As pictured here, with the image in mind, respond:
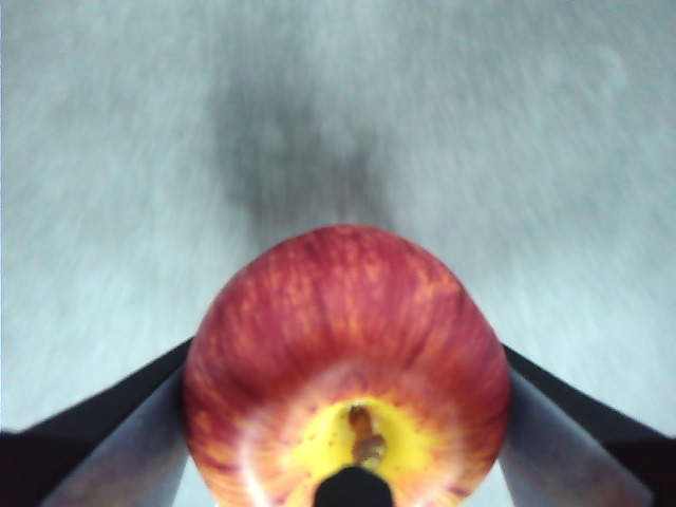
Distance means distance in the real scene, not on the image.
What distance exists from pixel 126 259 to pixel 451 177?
4.40 inches

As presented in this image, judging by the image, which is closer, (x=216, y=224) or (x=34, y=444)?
(x=34, y=444)

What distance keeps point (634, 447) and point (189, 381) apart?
0.079 m

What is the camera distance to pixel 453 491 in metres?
0.096

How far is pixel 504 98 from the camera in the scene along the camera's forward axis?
145 millimetres

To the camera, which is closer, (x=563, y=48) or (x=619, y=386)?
(x=563, y=48)

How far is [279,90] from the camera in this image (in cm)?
14.7

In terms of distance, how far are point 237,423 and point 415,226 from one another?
89 mm

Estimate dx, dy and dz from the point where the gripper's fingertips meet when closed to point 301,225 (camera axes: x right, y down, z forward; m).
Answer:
(-0.015, -0.035, 0.023)

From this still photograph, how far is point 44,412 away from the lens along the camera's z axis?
7.03 inches

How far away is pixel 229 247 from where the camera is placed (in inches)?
6.30

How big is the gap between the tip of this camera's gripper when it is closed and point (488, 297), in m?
0.056

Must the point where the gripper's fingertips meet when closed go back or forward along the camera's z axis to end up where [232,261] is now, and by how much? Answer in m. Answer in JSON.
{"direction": "forward", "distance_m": 0.027}

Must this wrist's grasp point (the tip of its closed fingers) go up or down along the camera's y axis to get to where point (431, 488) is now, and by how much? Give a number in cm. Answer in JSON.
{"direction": "down", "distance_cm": 2.1}

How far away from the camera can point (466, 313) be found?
0.093 m

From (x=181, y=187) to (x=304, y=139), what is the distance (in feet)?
0.143

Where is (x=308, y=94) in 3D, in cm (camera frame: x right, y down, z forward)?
(-1.2, -4.9, 14.7)

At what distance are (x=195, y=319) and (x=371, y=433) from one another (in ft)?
0.311

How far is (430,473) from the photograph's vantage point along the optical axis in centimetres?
9.4

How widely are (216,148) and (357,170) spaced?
46 millimetres

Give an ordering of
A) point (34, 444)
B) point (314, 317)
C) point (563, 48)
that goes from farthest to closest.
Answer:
point (563, 48)
point (314, 317)
point (34, 444)

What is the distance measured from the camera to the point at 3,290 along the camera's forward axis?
16.7 cm

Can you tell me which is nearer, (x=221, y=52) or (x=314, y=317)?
(x=314, y=317)

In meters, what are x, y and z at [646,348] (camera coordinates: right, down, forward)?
(0.102, 0.033, 0.162)

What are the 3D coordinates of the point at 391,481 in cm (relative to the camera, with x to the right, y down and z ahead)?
(0.9, 4.4, 9.2)

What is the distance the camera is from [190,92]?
5.83 inches

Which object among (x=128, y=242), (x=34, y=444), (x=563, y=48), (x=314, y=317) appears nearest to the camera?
(x=34, y=444)
